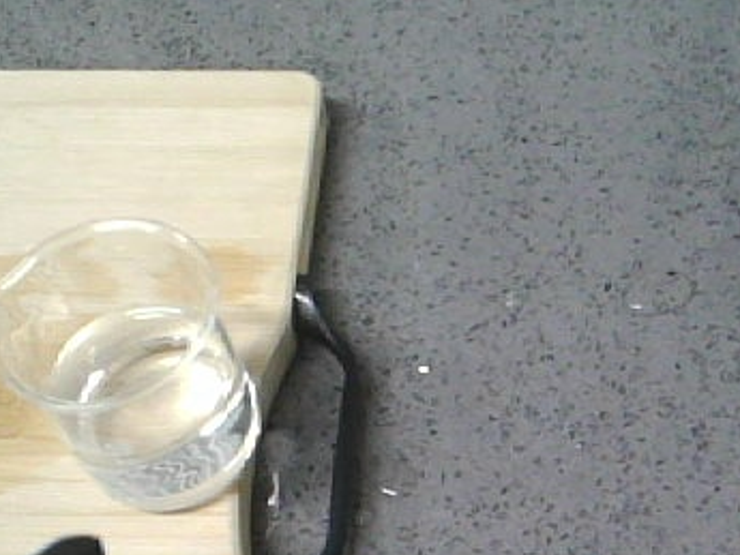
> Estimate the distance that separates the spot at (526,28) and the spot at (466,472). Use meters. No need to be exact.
The Euclidean distance from the spot at (526,28) to the spot at (466,472) measures 0.18 meters.
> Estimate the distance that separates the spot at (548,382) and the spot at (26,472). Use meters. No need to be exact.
The Euclidean distance from the spot at (548,382) to the spot at (26,472) measures 0.14 meters.
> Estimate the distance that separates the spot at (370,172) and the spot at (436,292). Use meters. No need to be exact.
The Euclidean distance from the spot at (370,172) to the spot at (436,292) measures 0.05 meters.
